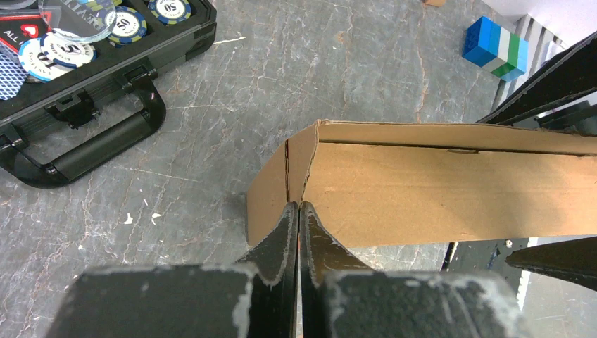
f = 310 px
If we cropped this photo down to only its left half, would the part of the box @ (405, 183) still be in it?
no
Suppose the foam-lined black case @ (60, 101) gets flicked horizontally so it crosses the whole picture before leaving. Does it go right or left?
right
